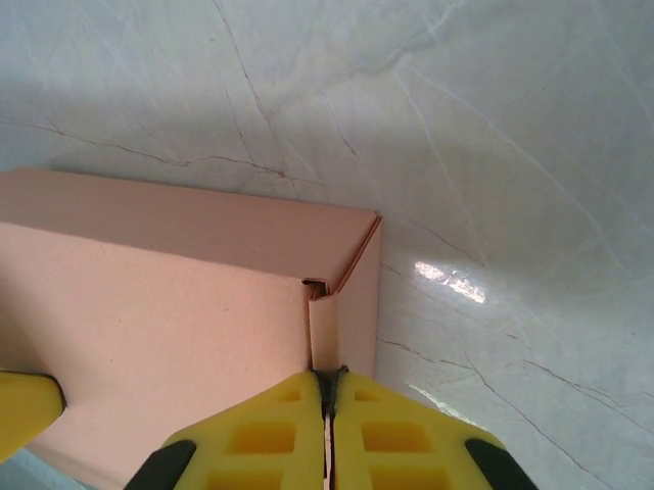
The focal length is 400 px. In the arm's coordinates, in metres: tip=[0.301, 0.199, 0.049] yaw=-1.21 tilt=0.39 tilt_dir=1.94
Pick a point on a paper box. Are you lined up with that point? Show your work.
Paper box: pixel (169, 301)
Going straight down, the gripper lands at: (363, 330)
Offset right in the picture ≈ -0.048 m
Offset up in the picture ≈ 0.013 m
Picture right, in the arm's axes = (cos(yaw), sin(yaw)) = (cos(-1.21), sin(-1.21)) = (0.353, -0.936)
Picture up, in the arm's axes = (-sin(yaw), cos(yaw)) = (0.936, 0.353)
Move = offset right * picture right + offset up * picture up = -0.048 * (0.353, -0.936) + 0.013 * (0.936, 0.353) = (-0.005, 0.050) m
New position = tip + move = (0.301, 0.199) + (-0.005, 0.050) = (0.296, 0.249) m
Distance to move = sqrt((-0.005)^2 + 0.050^2) = 0.050 m
Lined up (within 0.02 m)? 0.050 >= 0.02, so no
